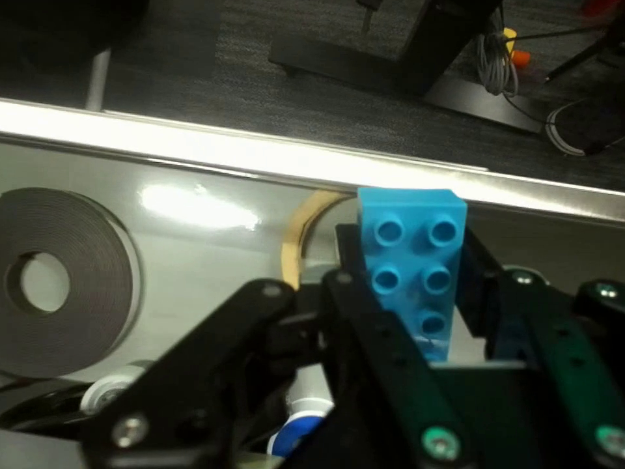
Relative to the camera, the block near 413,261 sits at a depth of 0.154 m.
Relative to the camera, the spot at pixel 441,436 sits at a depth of 0.068 m.
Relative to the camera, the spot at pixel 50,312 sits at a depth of 0.329 m.
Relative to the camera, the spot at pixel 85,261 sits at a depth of 0.327 m.
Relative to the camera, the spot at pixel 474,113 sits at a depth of 1.078 m.
